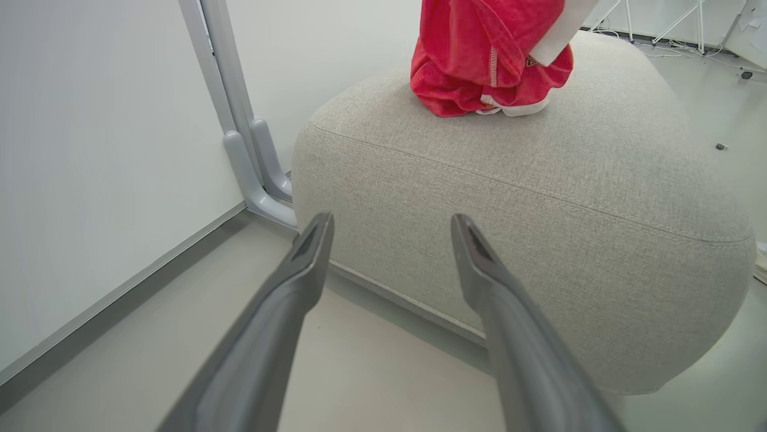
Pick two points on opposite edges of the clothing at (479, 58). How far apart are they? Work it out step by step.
Physical span ≈ 18.0 cm
Endpoints: (412, 58), (572, 58)
Apparent span = 572 - 412 = 160 px
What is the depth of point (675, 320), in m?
0.260
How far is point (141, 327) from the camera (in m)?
0.498
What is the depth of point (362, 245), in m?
0.407
